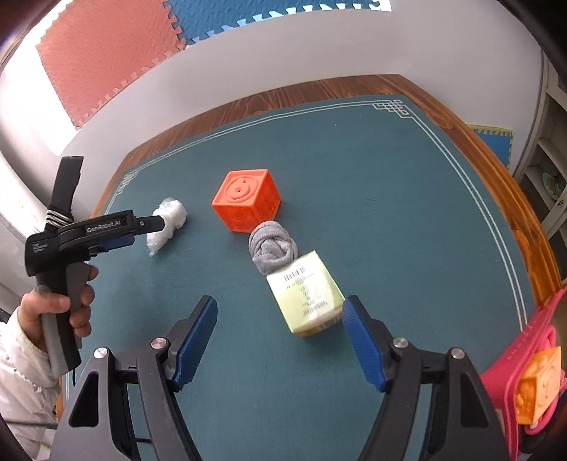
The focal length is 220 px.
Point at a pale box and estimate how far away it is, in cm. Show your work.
Position in the image: (307, 296)
Opposite edges: (279, 308), (332, 278)
Apparent span = √((332 − 279)² + (308 − 278)²) = 61 px
Actual span ≈ 4.5 cm
Depth = focal length × actual span / apparent span = 220 × 4.5 / 61 = 16.2 cm
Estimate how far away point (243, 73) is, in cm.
48.0
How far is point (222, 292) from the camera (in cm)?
22.7
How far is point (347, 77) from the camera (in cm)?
47.0
